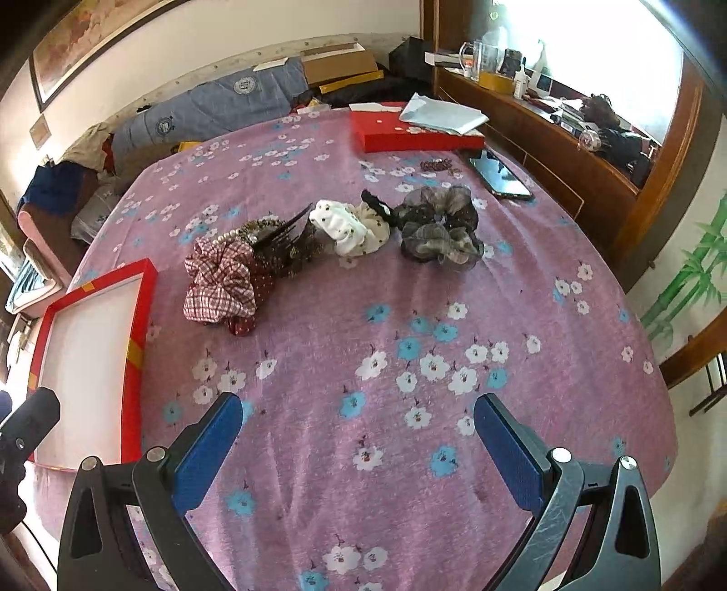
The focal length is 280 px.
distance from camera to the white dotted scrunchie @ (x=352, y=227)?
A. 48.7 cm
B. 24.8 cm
B
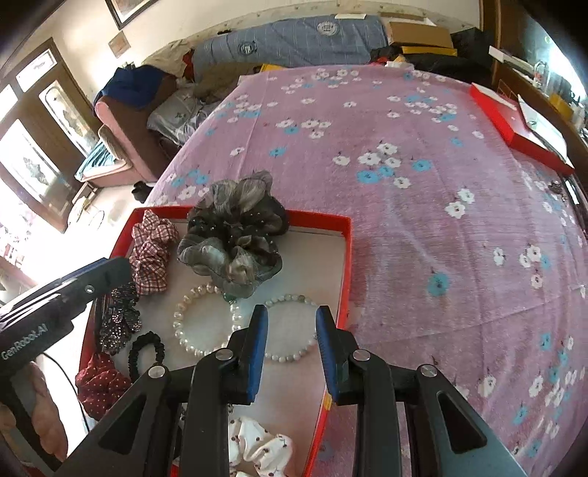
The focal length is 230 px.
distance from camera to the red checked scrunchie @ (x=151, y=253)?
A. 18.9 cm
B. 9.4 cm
A
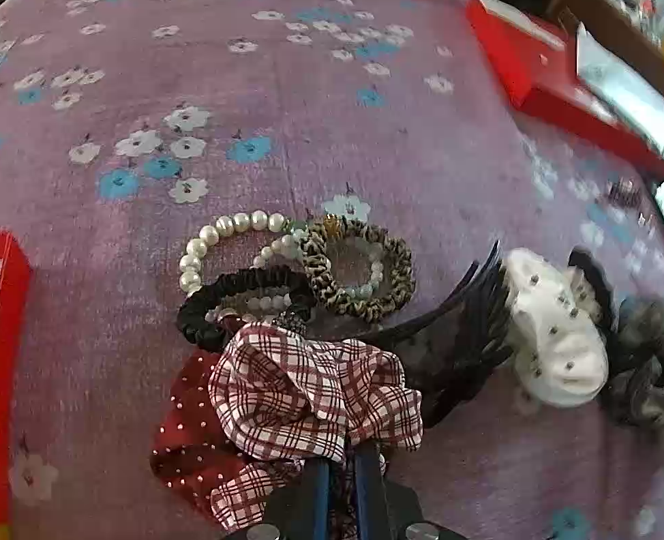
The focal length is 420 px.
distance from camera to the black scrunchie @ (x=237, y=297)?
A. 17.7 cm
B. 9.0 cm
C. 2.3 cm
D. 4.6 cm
A
